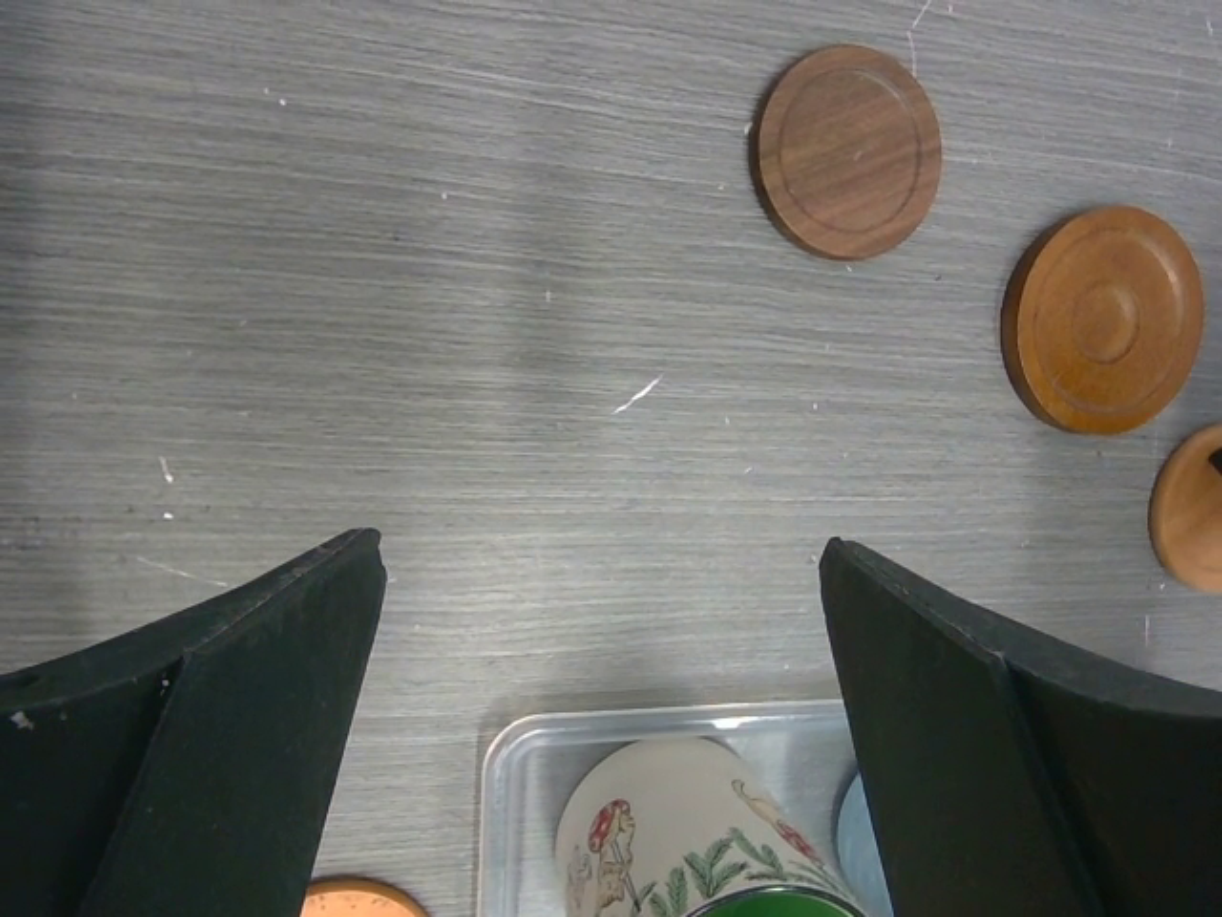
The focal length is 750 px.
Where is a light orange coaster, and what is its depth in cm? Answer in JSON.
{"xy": [363, 889], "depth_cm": 31.3}
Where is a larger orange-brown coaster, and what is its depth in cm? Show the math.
Location: (1104, 297)
Opposite edges: (1103, 209), (1103, 432)
Size in pixels = 432 - 209 = 223 px
Physical size: about 10.7 cm
Distance = focal length * physical size / size in pixels = 750 * 10.7 / 223 = 36.0 cm
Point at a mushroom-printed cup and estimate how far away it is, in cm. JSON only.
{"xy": [673, 831], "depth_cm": 27.1}
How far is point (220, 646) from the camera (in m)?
0.088
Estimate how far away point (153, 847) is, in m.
0.075
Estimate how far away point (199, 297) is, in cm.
27.8
